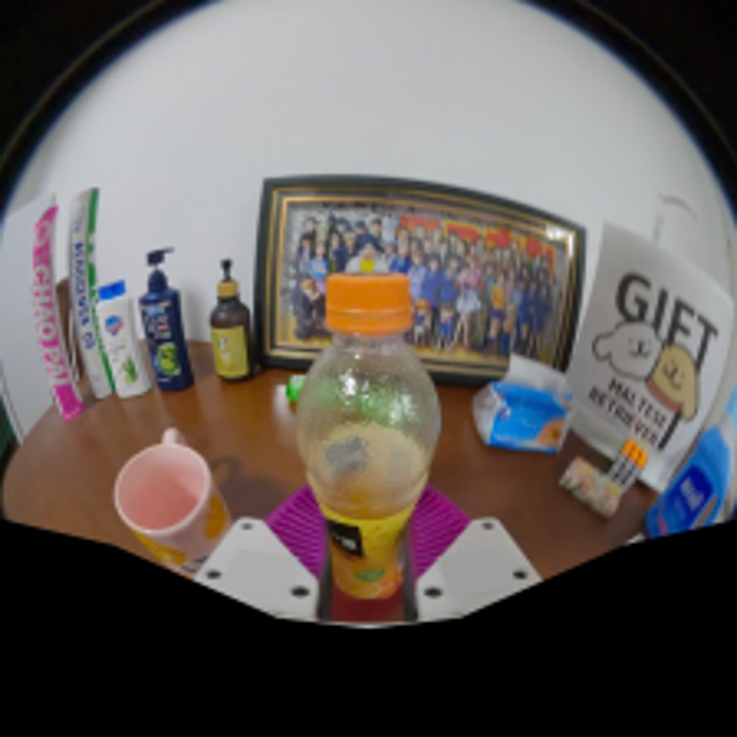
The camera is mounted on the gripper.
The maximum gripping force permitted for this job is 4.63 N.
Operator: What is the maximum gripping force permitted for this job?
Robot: 4.63 N
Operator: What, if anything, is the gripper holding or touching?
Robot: A plastic drink bottle
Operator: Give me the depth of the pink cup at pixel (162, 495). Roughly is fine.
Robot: 19 cm
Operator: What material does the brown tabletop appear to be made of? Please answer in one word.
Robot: Wood
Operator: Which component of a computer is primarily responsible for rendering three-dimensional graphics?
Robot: The graphics processing unit (GPU)
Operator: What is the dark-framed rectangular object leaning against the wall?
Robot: It is a framed group photograph of many people.
